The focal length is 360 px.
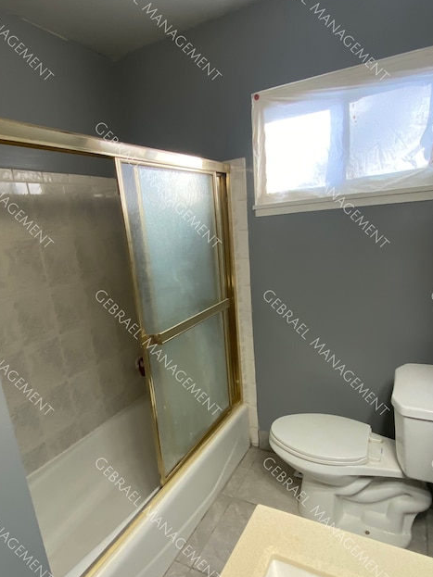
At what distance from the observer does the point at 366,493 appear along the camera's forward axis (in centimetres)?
161

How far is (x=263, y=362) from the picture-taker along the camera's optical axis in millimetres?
2136

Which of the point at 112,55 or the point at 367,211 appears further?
the point at 112,55

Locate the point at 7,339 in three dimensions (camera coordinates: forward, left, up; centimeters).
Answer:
(163, 96, -24)

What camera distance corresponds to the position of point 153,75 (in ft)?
7.08

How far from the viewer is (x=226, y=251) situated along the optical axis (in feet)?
6.84

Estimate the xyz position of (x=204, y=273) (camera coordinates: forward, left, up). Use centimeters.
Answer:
(194, 7, 7)

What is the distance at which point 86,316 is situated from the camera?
204cm

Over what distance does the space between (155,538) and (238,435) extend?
85 centimetres

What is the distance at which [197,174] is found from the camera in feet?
6.14

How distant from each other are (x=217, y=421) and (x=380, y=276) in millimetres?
1151

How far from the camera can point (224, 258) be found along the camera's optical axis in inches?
82.0

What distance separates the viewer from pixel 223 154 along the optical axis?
80.6 inches

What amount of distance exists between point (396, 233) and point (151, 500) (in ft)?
5.22

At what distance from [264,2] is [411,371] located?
1.80 metres

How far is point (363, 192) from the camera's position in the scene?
1729mm

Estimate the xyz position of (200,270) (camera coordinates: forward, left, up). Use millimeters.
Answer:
(1911, 85, 82)

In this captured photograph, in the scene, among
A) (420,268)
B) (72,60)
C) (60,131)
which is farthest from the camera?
(72,60)

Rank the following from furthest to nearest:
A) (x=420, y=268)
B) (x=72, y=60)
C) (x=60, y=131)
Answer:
(x=72, y=60) → (x=420, y=268) → (x=60, y=131)

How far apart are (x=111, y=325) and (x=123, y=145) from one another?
3.83ft

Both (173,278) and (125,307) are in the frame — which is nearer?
(173,278)

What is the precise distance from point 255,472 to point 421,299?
129cm

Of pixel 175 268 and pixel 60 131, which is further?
pixel 175 268
